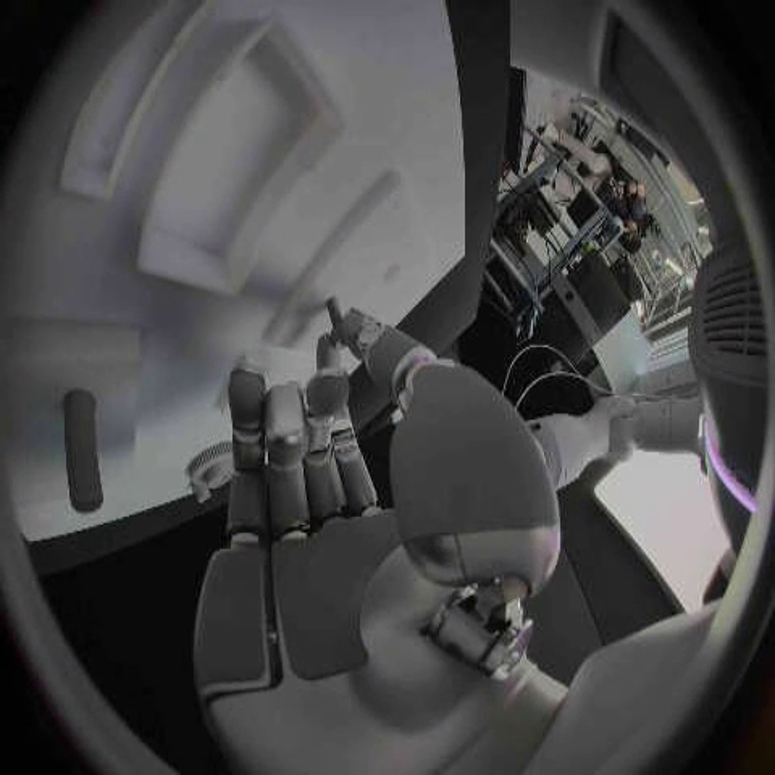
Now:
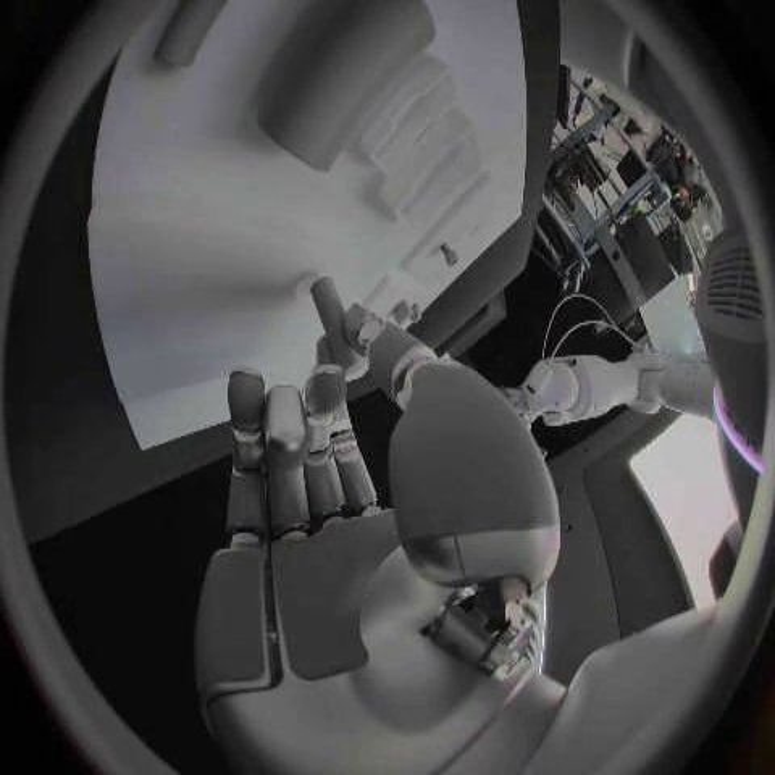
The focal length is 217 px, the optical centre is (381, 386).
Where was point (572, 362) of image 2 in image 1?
[535, 427]
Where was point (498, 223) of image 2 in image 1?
[432, 262]
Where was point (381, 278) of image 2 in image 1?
[236, 356]
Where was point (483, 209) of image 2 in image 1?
[399, 235]
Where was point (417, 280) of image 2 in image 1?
[308, 350]
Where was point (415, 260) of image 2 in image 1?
[285, 325]
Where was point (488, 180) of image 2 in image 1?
[397, 180]
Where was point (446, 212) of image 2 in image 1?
[324, 241]
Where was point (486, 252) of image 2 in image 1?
[422, 303]
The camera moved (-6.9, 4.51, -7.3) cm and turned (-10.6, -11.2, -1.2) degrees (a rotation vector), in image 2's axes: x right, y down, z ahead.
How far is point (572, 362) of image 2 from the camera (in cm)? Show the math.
In image 1: (535, 427)
Lens distortion: too large to triangulate
Depth by eye ≈ 32.8 cm
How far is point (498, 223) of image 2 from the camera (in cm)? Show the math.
In image 1: (432, 262)
Lens distortion: too large to triangulate
Depth by eye ≈ 23.9 cm
